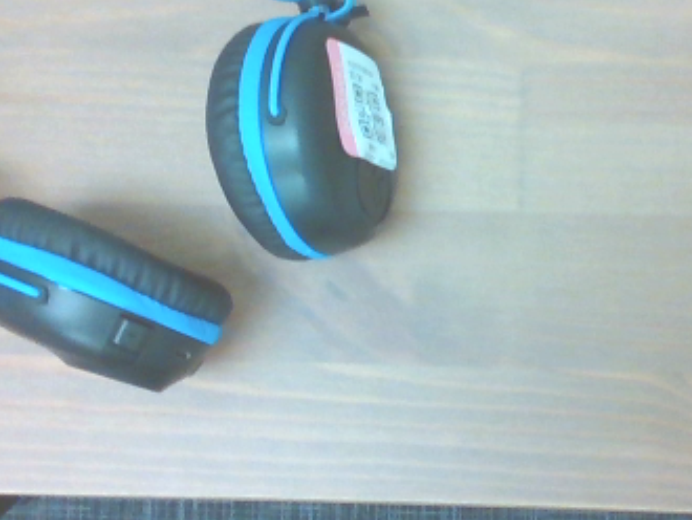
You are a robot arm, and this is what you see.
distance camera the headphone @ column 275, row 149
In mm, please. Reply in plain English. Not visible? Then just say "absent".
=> 323mm or so.
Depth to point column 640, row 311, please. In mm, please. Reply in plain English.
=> It's about 364mm away.
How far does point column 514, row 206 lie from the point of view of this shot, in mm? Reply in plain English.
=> I'd say 369mm.
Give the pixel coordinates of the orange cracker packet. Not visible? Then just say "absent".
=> absent
